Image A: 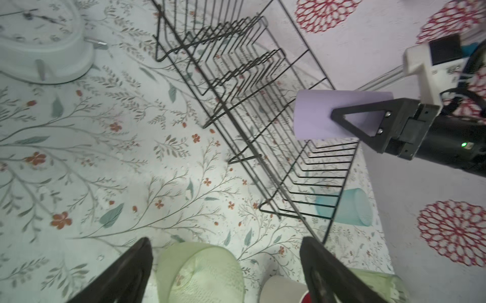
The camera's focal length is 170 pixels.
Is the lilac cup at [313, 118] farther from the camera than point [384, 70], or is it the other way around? point [384, 70]
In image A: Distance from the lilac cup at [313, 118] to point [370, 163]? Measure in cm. 63.9
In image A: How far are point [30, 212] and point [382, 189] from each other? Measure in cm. 96.1
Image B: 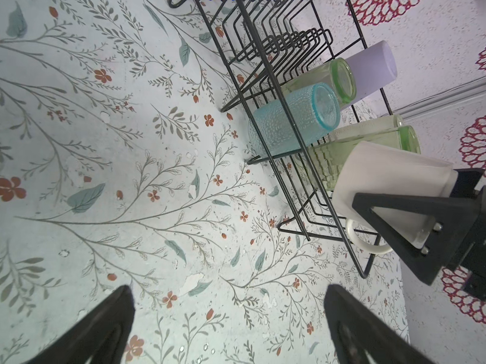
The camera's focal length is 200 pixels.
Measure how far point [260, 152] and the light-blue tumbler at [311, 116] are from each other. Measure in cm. 10.7
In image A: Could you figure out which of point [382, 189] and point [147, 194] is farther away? point [382, 189]
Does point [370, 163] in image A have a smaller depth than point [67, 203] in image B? No.
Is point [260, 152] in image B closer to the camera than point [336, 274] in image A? No.
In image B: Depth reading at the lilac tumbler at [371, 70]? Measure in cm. 33.0
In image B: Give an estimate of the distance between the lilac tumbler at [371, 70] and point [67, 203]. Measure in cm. 42.9
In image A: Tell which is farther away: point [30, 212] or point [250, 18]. point [250, 18]
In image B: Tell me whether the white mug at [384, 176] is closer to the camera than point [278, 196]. Yes.
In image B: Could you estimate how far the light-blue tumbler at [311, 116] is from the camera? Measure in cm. 22.7
